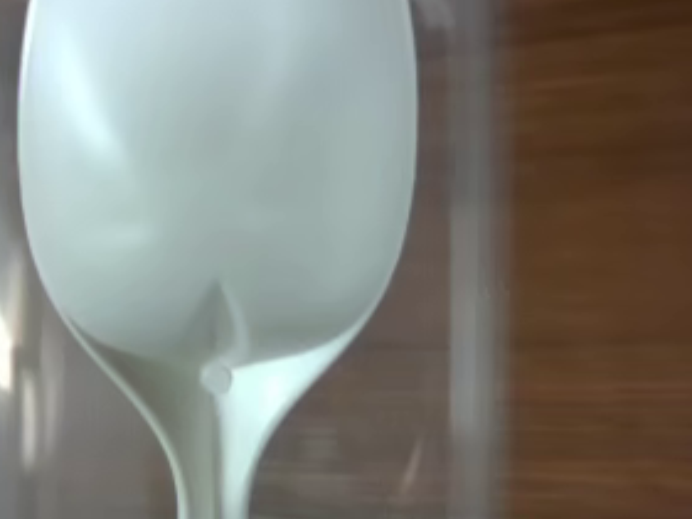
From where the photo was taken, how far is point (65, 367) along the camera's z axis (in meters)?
0.30

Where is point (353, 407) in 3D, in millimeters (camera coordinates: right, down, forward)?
(1, 51, 278)

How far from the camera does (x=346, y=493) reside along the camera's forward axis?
10.83 inches

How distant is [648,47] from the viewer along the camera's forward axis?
0.28 metres

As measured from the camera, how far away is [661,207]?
26.9 centimetres

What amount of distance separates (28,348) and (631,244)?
0.22m

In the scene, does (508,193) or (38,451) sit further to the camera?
(38,451)

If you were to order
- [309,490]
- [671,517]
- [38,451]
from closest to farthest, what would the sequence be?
[671,517]
[309,490]
[38,451]

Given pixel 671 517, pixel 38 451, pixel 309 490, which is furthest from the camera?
pixel 38 451

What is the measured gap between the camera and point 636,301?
0.27 metres

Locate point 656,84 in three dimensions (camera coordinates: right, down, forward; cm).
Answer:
(9.5, -5.4, 27.3)

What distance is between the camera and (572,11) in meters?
0.28

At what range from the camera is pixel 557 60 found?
280mm

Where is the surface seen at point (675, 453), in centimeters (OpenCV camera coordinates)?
(9.9, 6.0, 25.9)

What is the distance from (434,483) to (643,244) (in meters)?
0.10

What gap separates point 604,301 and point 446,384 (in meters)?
0.06

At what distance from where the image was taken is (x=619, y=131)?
27.4 centimetres

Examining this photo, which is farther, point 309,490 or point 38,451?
point 38,451

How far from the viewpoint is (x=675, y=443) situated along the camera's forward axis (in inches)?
10.22

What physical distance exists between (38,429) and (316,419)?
113 millimetres

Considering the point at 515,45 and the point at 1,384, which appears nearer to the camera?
the point at 515,45

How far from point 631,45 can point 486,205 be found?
6.7 cm

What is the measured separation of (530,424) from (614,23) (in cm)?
13.2
